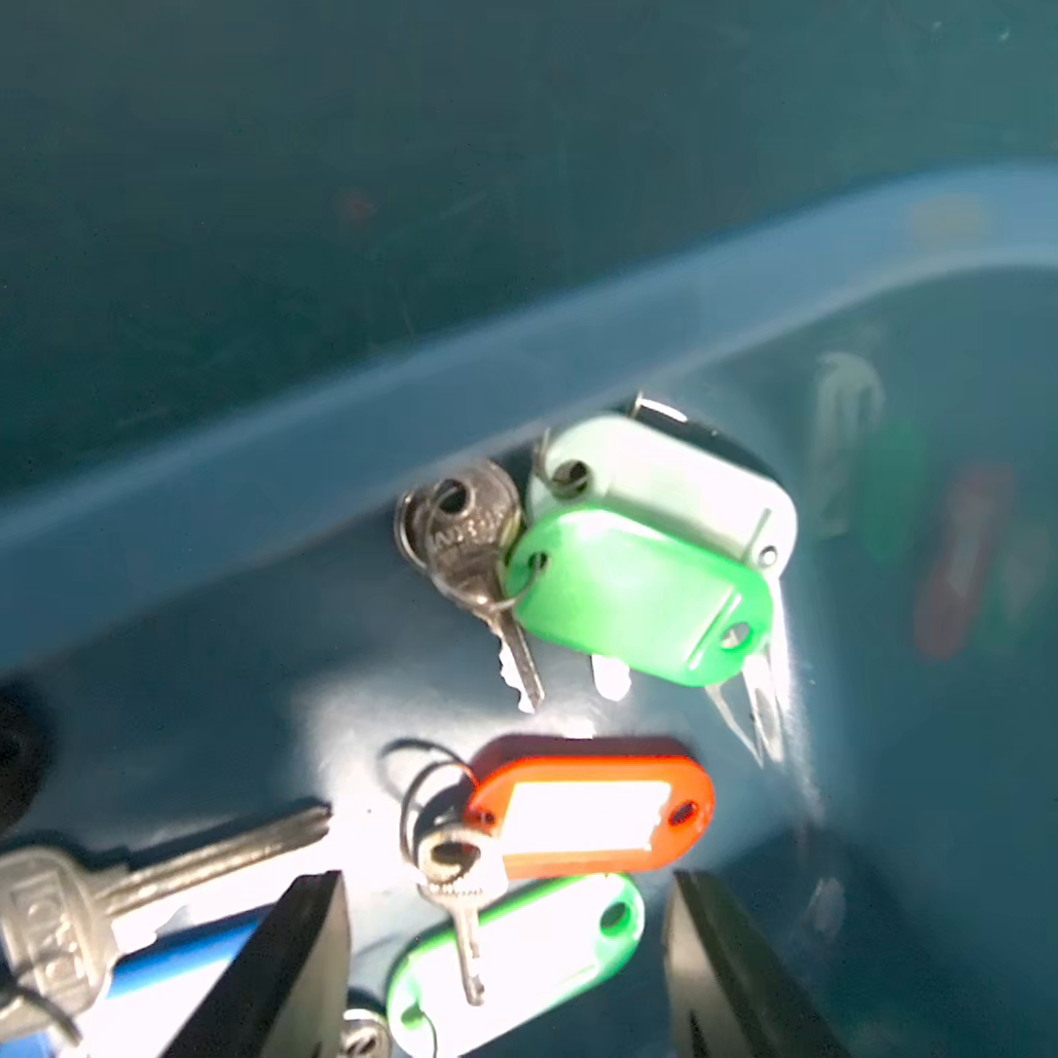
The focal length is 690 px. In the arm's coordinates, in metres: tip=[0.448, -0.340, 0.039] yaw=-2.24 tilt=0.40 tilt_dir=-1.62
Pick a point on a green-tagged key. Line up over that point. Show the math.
Green-tagged key: at (618, 588)
Spot straight below the gripper: (468, 769)
Error right in the picture: about 0.023 m
Error up in the picture: about 0.029 m
Picture right, in the arm's axes = (cos(yaw), sin(yaw)) = (cos(-2.24), sin(-2.24)) = (-0.620, -0.784)
Picture up, in the arm's axes = (-sin(yaw), cos(yaw)) = (0.784, -0.620)
Move = error right * picture right + error up * picture up = 0.023 * (-0.620, -0.784) + 0.029 * (0.784, -0.620) = (0.008, -0.036) m
New position = tip + move = (0.448, -0.340) + (0.008, -0.036) = (0.456, -0.376) m
Length of the move = sqrt(0.008^2 + (-0.036)^2) = 0.037 m
Lined up before moving (within 0.02 m)? 0.037 >= 0.02, so no
